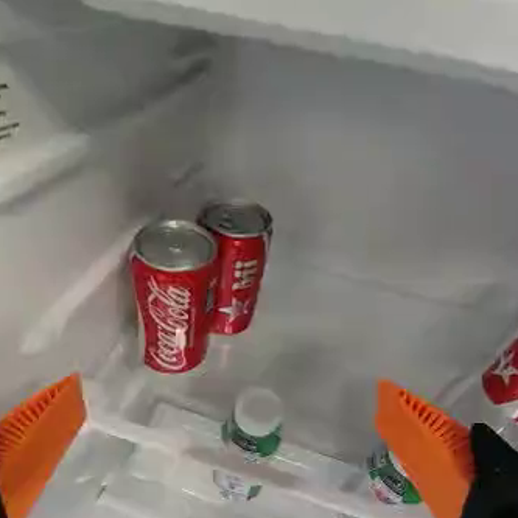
Q1. width of the red drink can @ x=173, y=254 (cm)? Digits only.
A1. 5.0

Q2. Work out how long the red drink can @ x=173, y=254 is. I need it in cm. Digits only.
A2. 11.2

Q3. Estimate the camera's range to the red drink can @ x=173, y=254. I need it in cm. Digits only.
A3. 23.3

